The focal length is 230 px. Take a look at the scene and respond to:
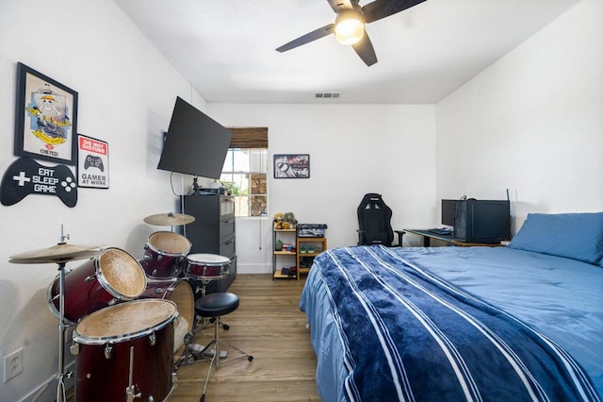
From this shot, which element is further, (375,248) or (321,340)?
(375,248)

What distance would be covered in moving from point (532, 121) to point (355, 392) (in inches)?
119

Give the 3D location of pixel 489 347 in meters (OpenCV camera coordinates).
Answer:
(0.59, 0.46, 0.73)

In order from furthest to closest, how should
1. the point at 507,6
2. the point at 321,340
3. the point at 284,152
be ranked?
the point at 284,152 > the point at 507,6 > the point at 321,340

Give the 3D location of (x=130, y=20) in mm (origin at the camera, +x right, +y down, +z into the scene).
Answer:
(-1551, -1636, 2121)

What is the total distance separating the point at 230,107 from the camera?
3.91 meters

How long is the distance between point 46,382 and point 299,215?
3.07m

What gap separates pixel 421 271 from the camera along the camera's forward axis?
4.79ft

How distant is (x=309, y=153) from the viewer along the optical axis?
3932 mm

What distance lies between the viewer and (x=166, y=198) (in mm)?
2758

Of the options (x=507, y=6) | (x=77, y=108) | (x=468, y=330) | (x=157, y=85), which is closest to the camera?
(x=468, y=330)

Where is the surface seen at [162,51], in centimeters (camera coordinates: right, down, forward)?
(-153, -165, 258)

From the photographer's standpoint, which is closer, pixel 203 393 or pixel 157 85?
pixel 203 393

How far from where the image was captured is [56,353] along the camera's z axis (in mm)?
1452

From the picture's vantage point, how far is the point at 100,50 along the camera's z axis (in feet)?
5.90

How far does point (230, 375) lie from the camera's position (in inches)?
64.6

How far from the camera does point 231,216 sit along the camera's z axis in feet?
11.2

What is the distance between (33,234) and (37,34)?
3.77 feet

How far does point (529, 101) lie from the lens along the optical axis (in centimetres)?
238

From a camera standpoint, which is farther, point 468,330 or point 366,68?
point 366,68

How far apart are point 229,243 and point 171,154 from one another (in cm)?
147

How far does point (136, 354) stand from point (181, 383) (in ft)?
2.56

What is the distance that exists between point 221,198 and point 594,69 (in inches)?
143
